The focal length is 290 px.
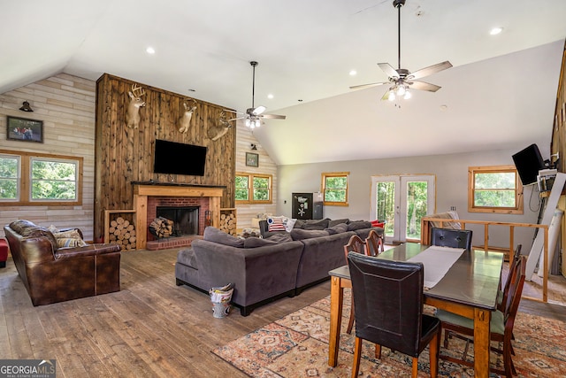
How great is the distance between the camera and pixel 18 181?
5609mm

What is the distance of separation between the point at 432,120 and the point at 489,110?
1.11 metres

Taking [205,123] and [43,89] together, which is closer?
[43,89]

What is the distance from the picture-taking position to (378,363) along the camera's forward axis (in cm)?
231

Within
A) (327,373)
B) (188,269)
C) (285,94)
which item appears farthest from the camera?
(285,94)

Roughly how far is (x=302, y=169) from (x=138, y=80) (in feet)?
19.8

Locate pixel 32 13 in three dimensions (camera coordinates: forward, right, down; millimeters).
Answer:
(3168, -2759, -1927)

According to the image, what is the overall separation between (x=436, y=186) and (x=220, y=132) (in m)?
6.13

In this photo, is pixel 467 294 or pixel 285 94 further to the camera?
pixel 285 94

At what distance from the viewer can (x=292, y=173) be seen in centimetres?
1091

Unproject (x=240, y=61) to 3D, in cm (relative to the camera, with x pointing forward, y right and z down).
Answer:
(523, -76, -232)

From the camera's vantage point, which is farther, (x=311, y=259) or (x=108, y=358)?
(x=311, y=259)

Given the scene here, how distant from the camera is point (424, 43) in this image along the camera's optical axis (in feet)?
14.6

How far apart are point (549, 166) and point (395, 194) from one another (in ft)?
11.3

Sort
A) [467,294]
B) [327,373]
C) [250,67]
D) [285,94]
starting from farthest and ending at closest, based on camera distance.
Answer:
[285,94] > [250,67] > [327,373] > [467,294]

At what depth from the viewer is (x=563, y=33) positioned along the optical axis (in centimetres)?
422

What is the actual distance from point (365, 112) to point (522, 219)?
440 cm

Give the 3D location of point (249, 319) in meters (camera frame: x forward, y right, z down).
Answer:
(3.12, -0.36, 1.41)

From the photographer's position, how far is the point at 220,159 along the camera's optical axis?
8469mm

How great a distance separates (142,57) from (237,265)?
14.3 ft

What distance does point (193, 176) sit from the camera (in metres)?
7.82

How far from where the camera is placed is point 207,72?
5.82m

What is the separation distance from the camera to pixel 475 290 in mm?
1911
